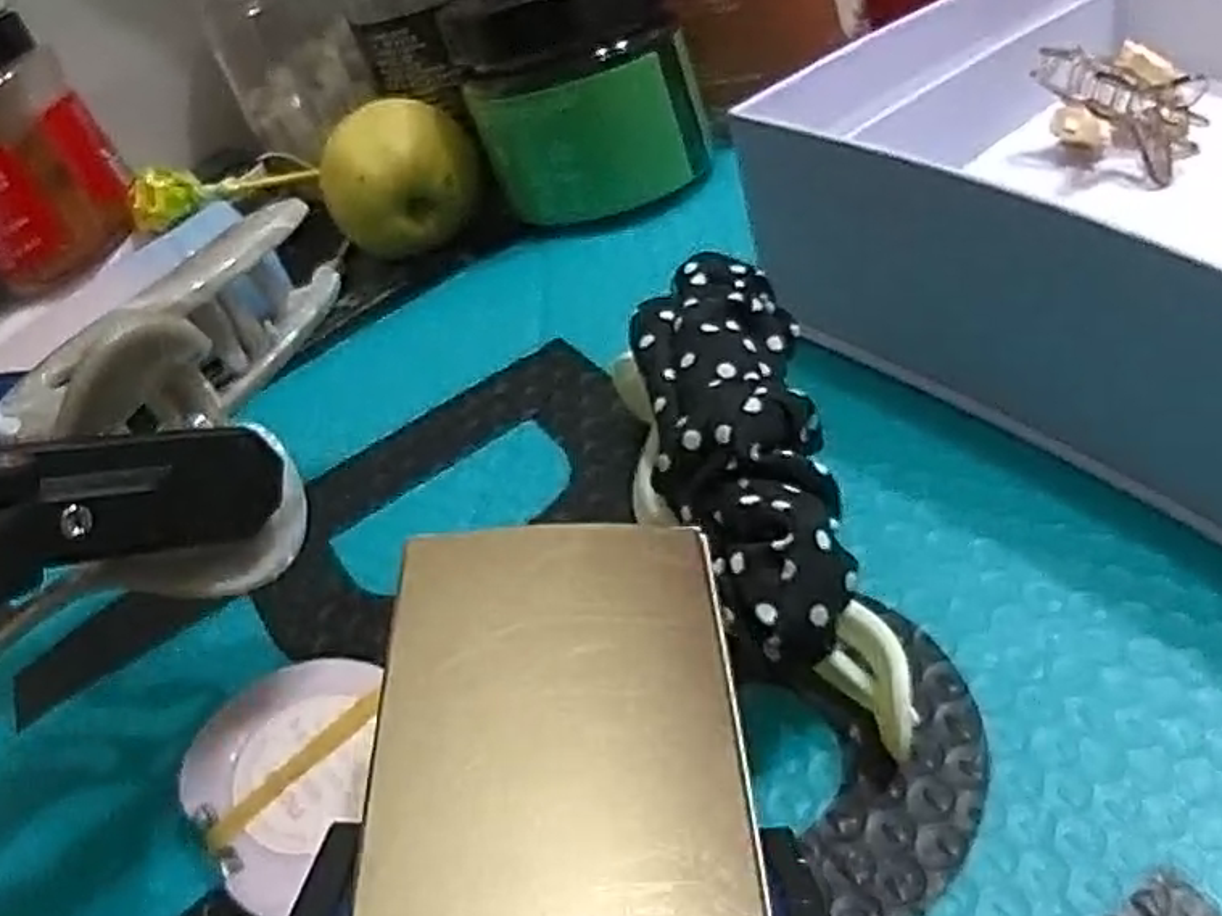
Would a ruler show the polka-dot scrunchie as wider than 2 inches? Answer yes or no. No
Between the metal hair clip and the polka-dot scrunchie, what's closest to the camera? Closer: the polka-dot scrunchie
